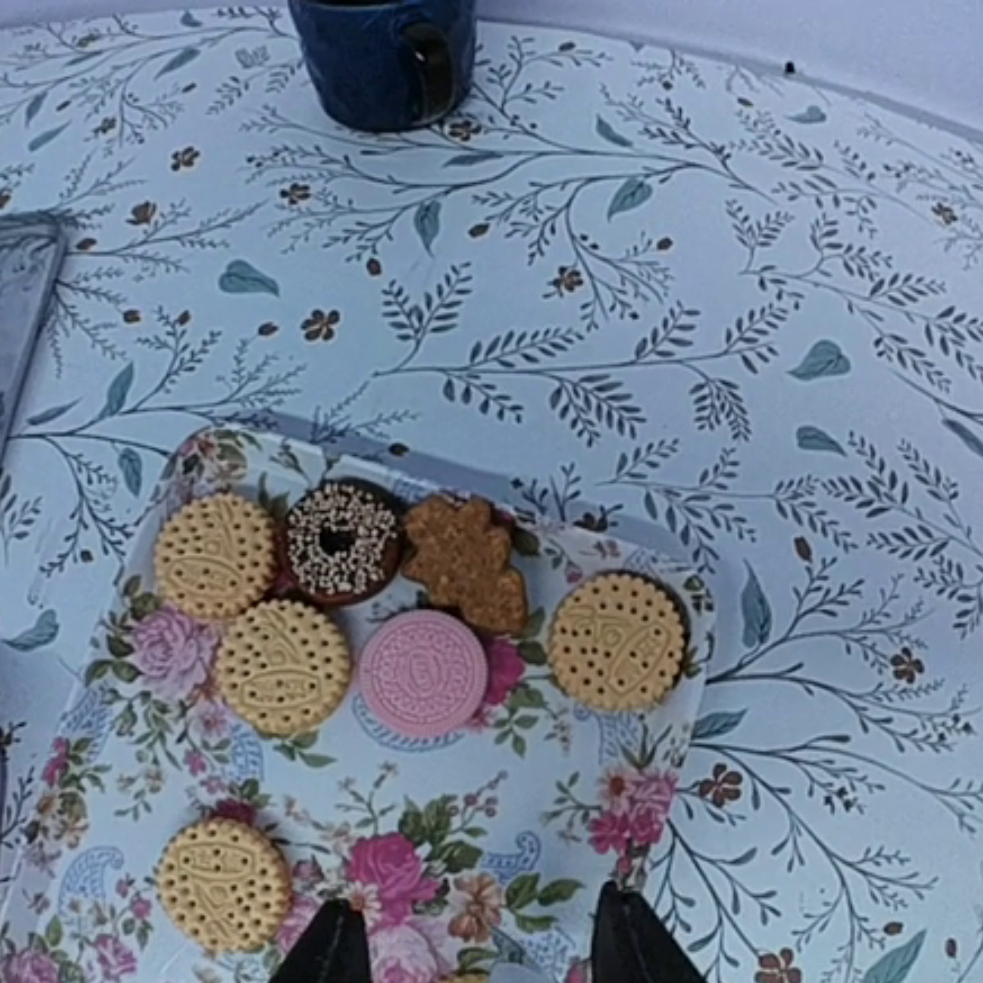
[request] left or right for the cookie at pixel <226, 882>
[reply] left
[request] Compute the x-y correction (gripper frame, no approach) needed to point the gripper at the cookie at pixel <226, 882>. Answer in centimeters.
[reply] left: 8.4; down: 11.8
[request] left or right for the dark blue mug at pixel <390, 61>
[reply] left
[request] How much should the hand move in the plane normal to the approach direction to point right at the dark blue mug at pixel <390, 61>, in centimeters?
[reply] left: 3.6; up: 15.2
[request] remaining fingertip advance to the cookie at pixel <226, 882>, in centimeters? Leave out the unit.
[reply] 9.9
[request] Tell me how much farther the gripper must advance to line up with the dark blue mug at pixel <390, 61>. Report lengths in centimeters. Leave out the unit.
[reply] 29.7
